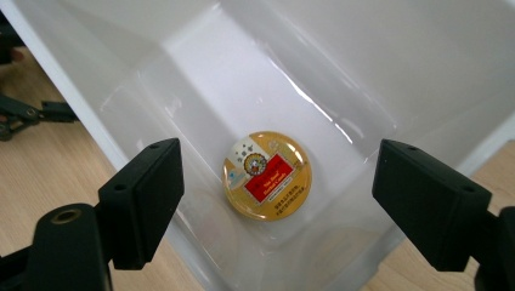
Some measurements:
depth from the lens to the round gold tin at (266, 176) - 21 cm
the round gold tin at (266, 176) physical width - 7 cm
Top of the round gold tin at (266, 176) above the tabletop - 2 cm
